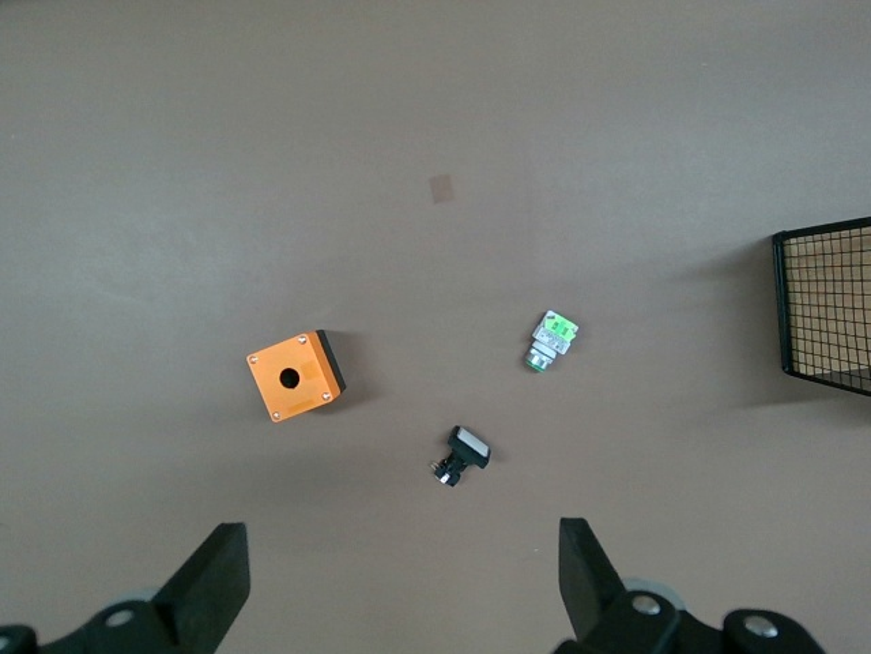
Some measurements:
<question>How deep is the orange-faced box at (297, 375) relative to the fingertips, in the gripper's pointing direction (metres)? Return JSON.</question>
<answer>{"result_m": 0.392}</answer>
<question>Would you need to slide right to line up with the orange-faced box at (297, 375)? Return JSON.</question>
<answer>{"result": false}</answer>
